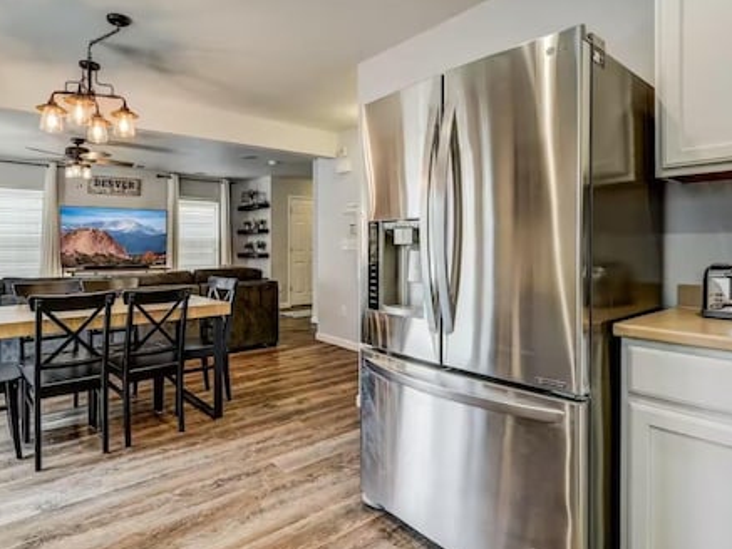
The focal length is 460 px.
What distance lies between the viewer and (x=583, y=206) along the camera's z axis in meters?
1.47

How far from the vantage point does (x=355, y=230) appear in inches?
210

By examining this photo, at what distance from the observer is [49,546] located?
5.71ft

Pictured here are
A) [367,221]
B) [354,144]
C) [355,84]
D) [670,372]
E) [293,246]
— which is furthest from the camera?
[293,246]

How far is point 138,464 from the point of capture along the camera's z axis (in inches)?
95.4

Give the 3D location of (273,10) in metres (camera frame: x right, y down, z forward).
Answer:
(-0.56, -1.58, 2.62)

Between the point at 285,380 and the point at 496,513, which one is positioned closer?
the point at 496,513

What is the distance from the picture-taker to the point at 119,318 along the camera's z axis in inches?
107

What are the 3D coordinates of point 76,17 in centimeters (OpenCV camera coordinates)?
(-177, -157, 253)

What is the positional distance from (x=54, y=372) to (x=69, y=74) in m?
2.47

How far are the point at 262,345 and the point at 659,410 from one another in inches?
163

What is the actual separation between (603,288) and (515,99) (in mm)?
667

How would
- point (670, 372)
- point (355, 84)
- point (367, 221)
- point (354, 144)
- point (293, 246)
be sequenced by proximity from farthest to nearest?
point (293, 246), point (354, 144), point (355, 84), point (367, 221), point (670, 372)

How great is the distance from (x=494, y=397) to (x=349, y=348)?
379cm

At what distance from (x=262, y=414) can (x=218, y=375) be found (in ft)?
1.42

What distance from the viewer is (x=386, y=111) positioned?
1.94 metres

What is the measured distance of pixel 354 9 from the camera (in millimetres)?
2665

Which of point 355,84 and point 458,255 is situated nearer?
point 458,255

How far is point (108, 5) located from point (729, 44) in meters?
2.89

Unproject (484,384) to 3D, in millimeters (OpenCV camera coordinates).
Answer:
(393, 370, 1679)

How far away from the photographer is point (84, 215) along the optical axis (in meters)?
6.80

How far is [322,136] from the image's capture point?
5431 millimetres
